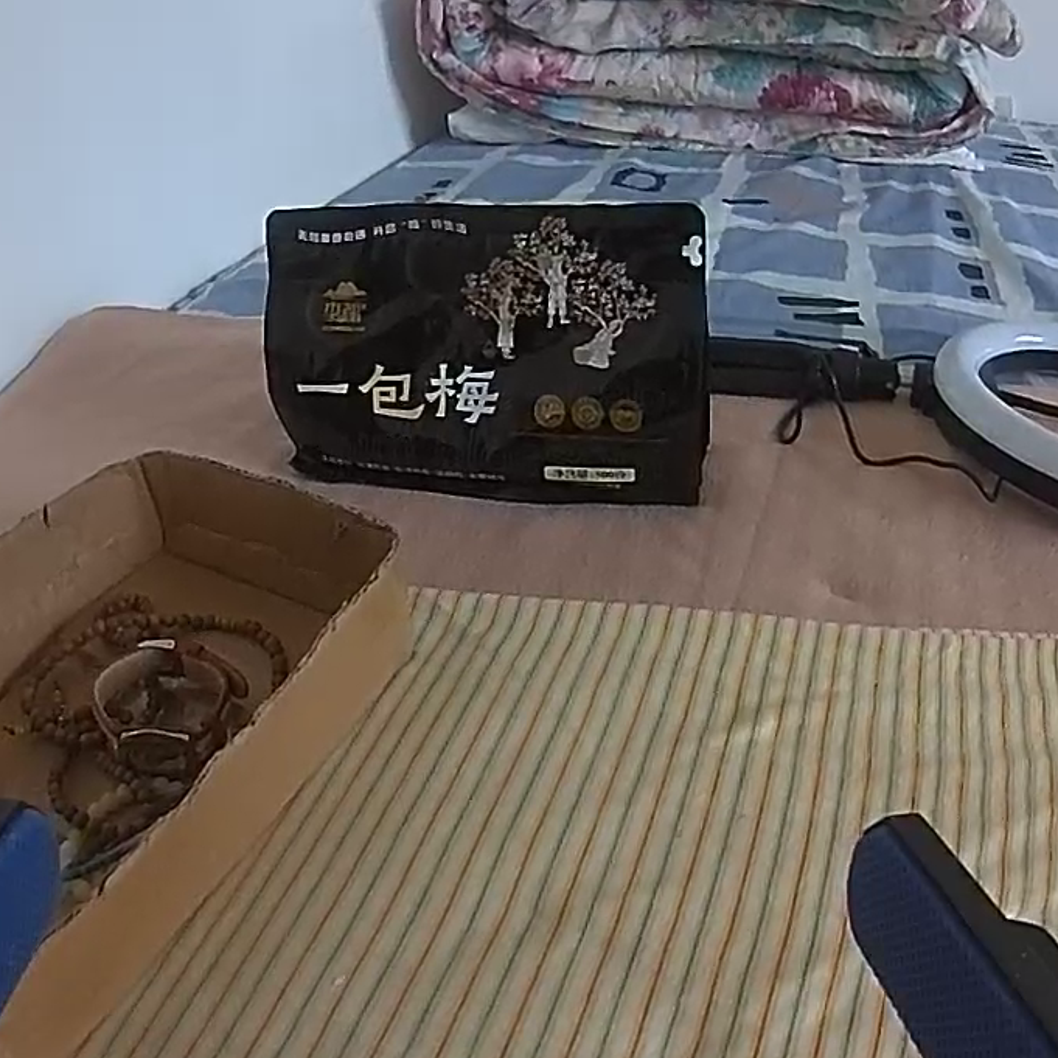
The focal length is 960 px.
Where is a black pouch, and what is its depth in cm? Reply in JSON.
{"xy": [457, 351], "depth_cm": 49.3}
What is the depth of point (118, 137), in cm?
75.7
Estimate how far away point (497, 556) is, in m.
0.47
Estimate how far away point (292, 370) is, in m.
0.51
